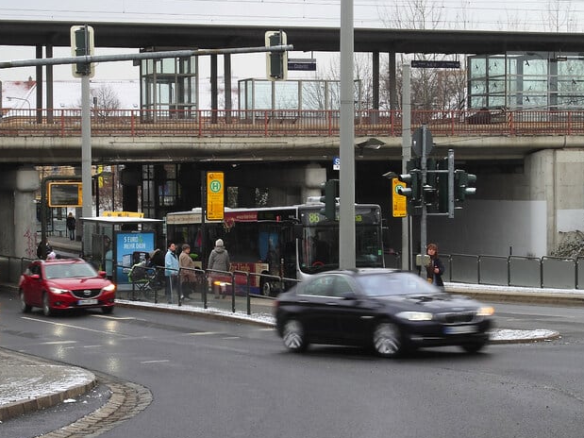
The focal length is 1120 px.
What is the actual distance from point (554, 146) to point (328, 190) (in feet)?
91.0

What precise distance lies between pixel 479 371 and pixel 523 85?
3943 cm

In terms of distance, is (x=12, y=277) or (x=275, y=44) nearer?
(x=275, y=44)

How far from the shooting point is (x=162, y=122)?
4667cm

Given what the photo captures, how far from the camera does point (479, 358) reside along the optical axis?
57.7 feet

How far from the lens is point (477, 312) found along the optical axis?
17585 millimetres

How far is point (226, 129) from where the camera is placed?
46437mm

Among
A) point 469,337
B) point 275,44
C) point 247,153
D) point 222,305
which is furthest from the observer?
point 247,153

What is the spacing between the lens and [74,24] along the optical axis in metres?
47.9

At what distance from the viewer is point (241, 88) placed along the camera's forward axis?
5393 centimetres

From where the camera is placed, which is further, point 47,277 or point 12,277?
point 12,277

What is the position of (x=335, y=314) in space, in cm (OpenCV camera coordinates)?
(72, 160, 1868)

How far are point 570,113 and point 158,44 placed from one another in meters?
19.4

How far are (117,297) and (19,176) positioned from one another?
16.7m

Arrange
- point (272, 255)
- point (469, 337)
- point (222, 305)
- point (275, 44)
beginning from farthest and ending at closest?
point (272, 255), point (222, 305), point (275, 44), point (469, 337)

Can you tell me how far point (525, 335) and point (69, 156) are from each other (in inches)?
1123

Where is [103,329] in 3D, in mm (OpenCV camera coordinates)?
(-4485, 2636, 26377)

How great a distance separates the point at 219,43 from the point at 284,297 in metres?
36.2

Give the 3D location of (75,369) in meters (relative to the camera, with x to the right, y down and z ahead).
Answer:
(-3.39, 2.36, 17.40)

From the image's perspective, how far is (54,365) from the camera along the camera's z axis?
60.1 ft

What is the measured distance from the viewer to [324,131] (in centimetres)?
4773

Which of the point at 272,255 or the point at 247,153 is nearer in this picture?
the point at 272,255

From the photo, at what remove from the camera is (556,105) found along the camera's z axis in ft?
179
